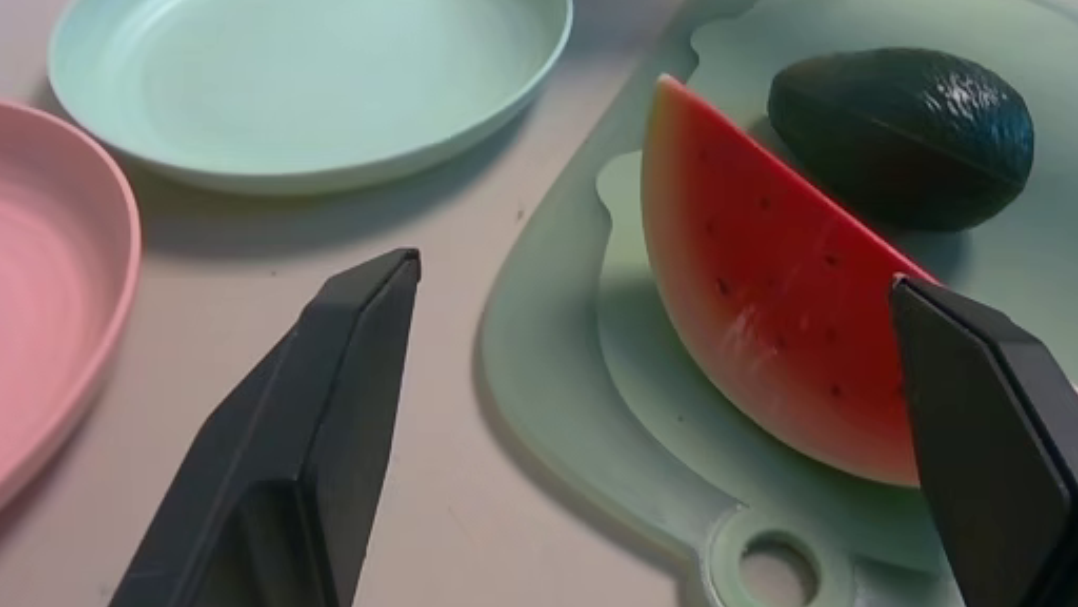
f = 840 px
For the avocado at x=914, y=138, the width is 7.5 centimeters.
